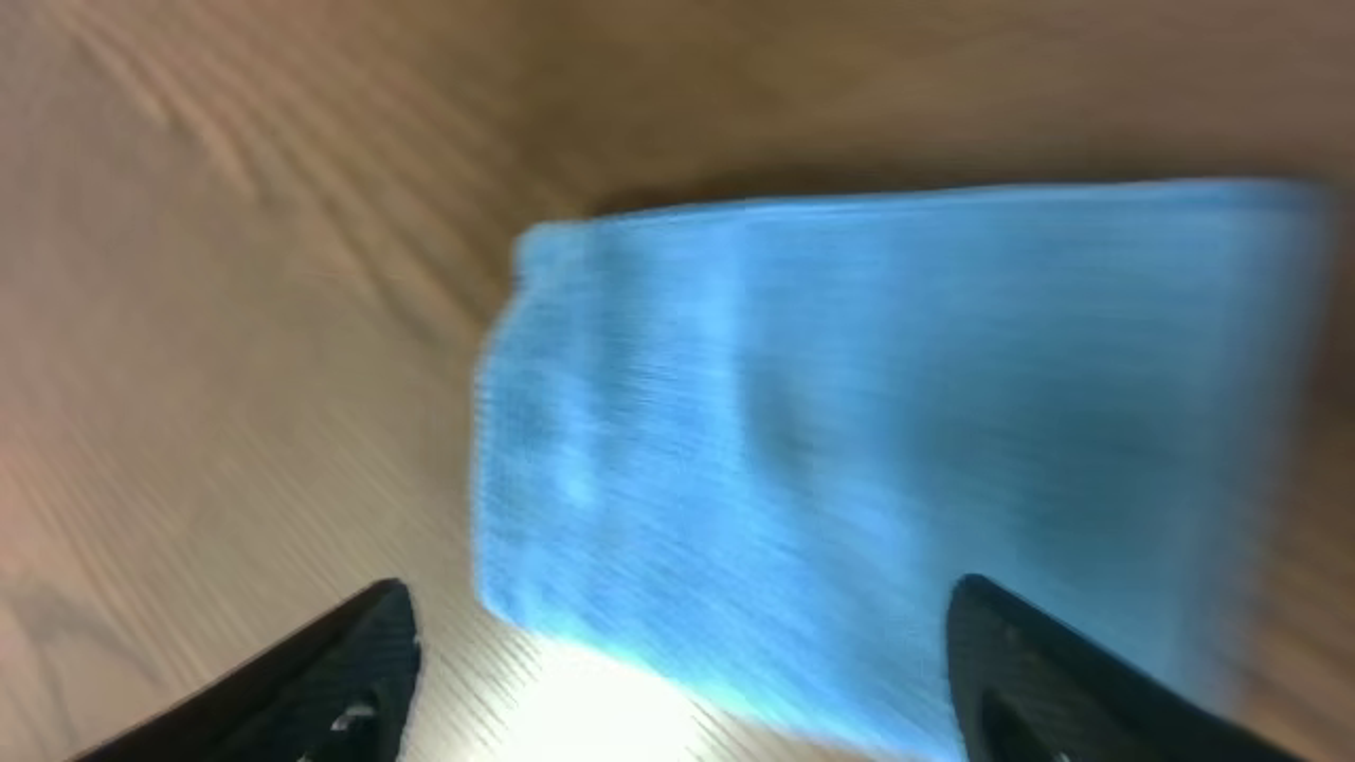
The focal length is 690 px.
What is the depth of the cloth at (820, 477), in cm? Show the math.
Physical size ≈ 19.4 cm
Edges: (477, 489), (1271, 463)
Apparent size = sqrt((1271 - 477)^2 + (489 - 463)^2) = 794 px
Depth = focal length * physical size / apparent size = 690 * 19.4 / 794 = 16.9 cm
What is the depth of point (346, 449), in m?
0.235
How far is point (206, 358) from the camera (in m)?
0.261
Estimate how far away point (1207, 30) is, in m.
0.146
